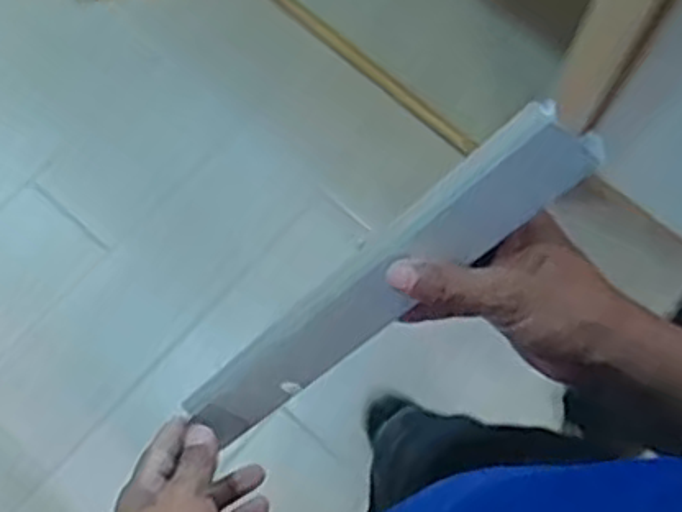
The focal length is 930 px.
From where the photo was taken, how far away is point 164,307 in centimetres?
162.7

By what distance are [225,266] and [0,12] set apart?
0.572 m

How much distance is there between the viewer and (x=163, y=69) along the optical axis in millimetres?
1620

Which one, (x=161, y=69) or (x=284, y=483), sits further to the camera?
(x=161, y=69)

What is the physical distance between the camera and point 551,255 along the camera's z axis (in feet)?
1.650

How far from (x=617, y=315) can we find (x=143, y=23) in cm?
129.7

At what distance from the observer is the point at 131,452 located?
155.2cm

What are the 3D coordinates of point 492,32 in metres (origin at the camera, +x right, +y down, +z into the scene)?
(0.297, -0.439, 1.828)

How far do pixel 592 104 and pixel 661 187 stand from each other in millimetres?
281

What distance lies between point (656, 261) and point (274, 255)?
0.644m

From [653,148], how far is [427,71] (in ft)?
2.529

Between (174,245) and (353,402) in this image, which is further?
(174,245)

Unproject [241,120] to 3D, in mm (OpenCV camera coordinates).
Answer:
(-176, -239, 1634)

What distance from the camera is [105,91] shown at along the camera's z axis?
63.18 inches

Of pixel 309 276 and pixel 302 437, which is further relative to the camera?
pixel 309 276

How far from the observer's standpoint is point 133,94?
1616 mm

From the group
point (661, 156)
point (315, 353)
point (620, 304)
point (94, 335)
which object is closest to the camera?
point (620, 304)

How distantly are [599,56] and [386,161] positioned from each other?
1.298 feet

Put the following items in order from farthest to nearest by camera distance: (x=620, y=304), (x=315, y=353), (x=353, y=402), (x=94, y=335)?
1. (x=94, y=335)
2. (x=353, y=402)
3. (x=315, y=353)
4. (x=620, y=304)

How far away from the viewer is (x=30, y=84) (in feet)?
5.157

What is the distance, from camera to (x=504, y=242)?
50.9 cm

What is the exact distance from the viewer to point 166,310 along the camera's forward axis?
1.627 meters

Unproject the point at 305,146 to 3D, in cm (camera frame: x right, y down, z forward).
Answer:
(-6.2, -19.2, 163.5)
